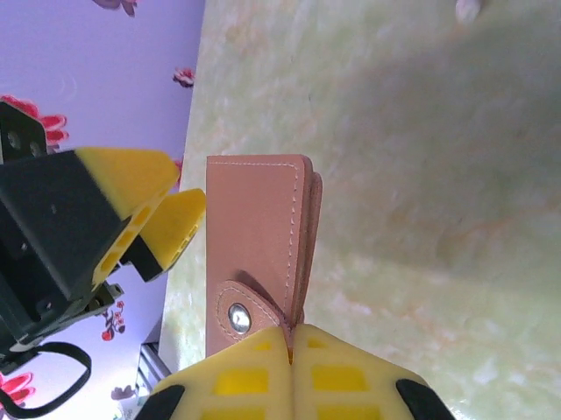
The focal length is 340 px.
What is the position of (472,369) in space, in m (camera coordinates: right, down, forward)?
(0.100, 0.084, 0.178)

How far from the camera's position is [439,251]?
200mm

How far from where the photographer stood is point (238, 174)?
0.360ft

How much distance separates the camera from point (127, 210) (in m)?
0.137

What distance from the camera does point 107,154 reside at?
14.0 cm

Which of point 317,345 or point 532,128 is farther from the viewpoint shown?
point 532,128

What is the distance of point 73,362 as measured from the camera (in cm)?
55.3

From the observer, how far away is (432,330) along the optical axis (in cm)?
19.8

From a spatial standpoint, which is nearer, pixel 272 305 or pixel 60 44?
pixel 272 305

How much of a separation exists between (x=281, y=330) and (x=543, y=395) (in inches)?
5.74

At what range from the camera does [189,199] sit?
25.4cm

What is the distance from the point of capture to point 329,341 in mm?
80

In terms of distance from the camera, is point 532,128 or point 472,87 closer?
point 532,128

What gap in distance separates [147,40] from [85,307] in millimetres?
565

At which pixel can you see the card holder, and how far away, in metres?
(254,227), 0.105 metres

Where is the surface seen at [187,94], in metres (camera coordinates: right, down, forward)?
(-0.181, -0.220, 0.641)

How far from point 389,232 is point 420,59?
0.117 m

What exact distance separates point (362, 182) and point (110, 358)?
0.568 m
